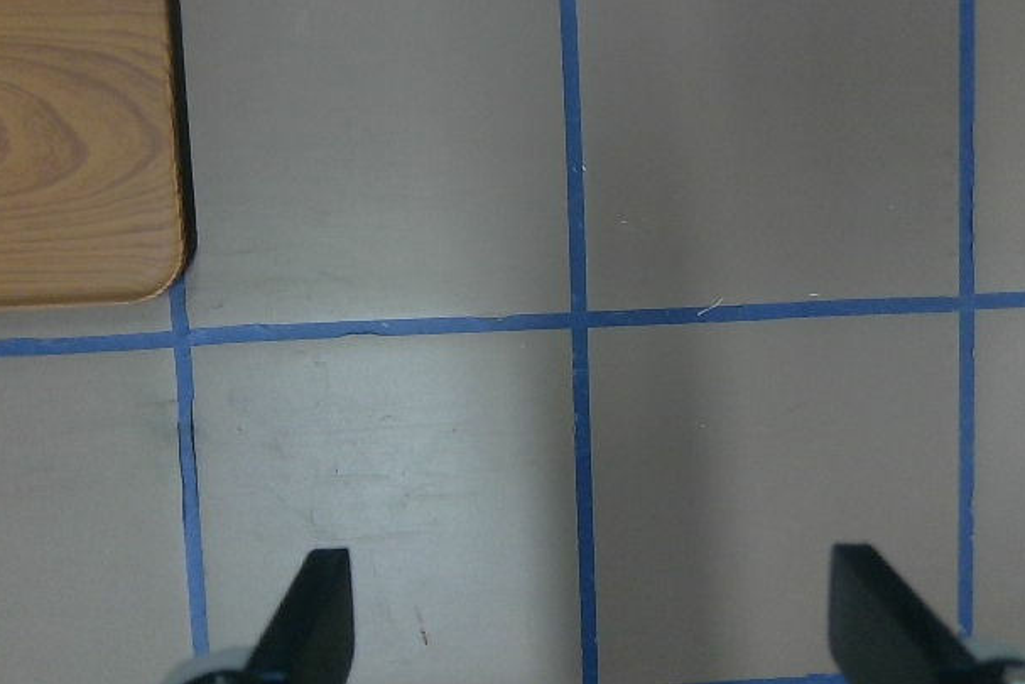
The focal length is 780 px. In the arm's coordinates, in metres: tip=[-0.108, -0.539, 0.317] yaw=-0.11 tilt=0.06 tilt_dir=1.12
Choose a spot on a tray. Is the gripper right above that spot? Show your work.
Tray: pixel (65, 112)
Spot straight below the gripper: (535, 350)
Gap right in the picture ~ -0.279 m
Gap up in the picture ~ 0.145 m
Picture right, in the arm's axes = (cos(yaw), sin(yaw)) = (cos(-0.11), sin(-0.11)) = (0.994, -0.110)
Picture up, in the arm's axes = (-sin(yaw), cos(yaw)) = (0.110, 0.994)
Move = gap right * picture right + gap up * picture up = -0.279 * (0.994, -0.110) + 0.145 * (0.110, 0.994) = (-0.261, 0.175) m
Target = tip + move = (-0.108, -0.539) + (-0.261, 0.175) = (-0.369, -0.364) m
Length of the move = sqrt((-0.261)**2 + 0.175**2) = 0.314 m
Lined up (within 0.02 m)? 0.314 >= 0.02, so no
